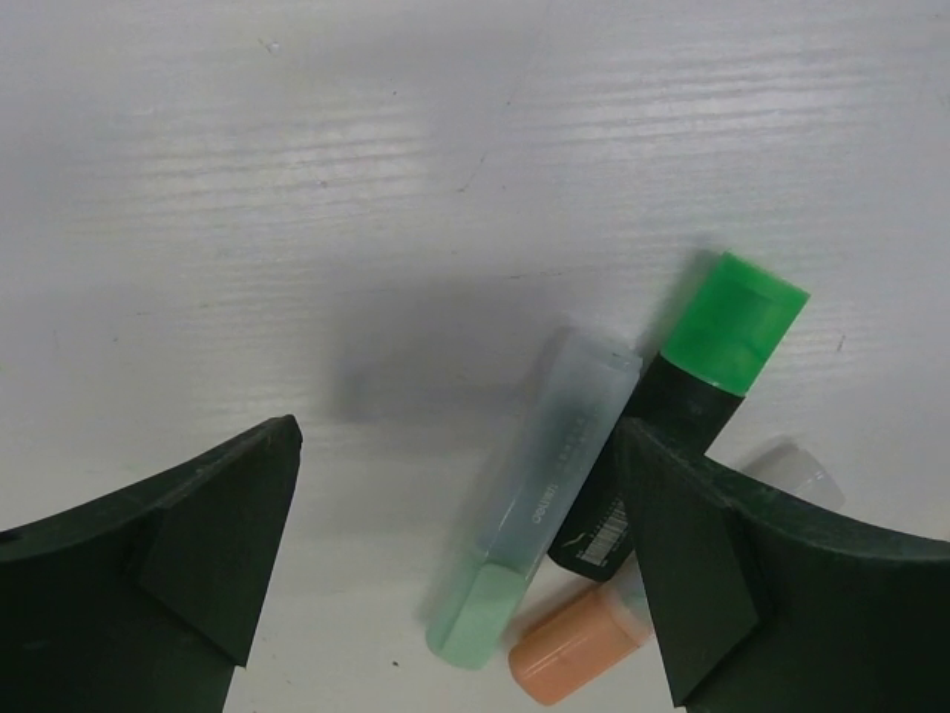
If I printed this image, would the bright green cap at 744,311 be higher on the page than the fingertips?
yes

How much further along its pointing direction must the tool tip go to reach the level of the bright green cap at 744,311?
about 0.023 m

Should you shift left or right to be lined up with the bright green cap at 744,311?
right

